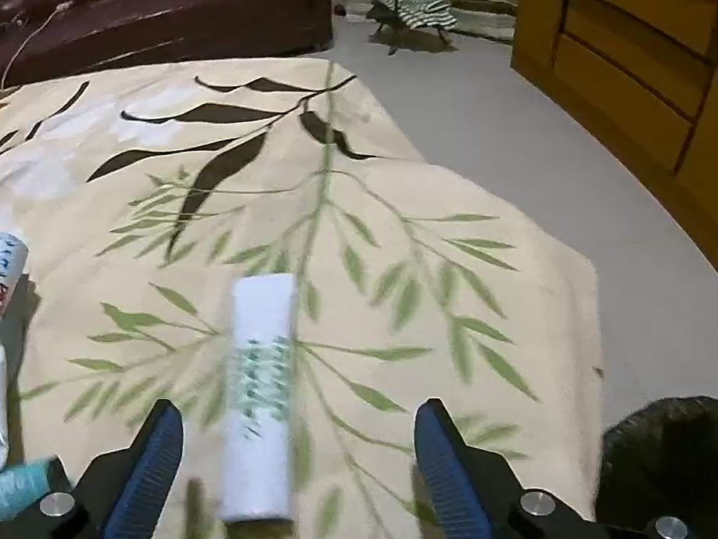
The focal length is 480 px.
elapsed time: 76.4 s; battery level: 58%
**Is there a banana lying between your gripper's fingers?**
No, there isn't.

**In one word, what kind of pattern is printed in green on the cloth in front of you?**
Leaves

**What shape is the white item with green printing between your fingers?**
It is a long, narrow rectangle.

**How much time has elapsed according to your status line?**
The elapsed time is 76.4 s.

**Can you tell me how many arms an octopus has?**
Eight arms

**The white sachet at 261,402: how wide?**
approximately 2.1 centimetres

